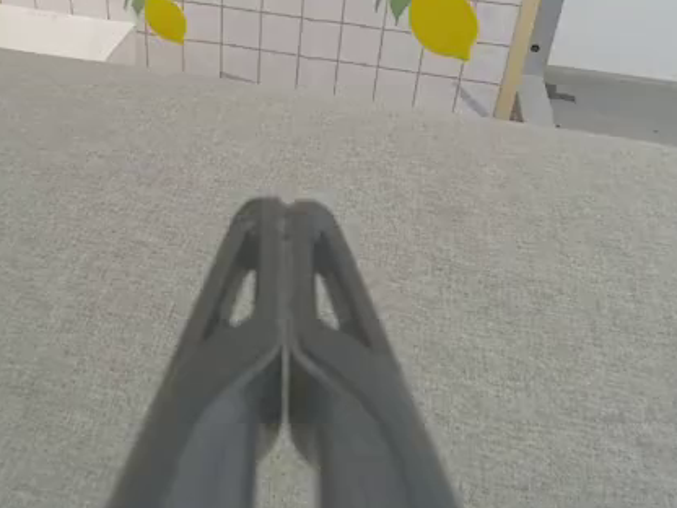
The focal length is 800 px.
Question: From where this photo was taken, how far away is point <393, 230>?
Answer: About 35.1 centimeters.

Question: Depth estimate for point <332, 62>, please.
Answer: About 95.4 centimeters.

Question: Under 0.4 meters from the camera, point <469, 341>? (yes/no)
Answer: Yes.

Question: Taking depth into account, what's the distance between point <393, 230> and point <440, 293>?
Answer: About 4.1 centimeters.

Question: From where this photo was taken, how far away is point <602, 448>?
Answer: About 27.6 centimeters.

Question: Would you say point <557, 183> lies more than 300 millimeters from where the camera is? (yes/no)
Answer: Yes.

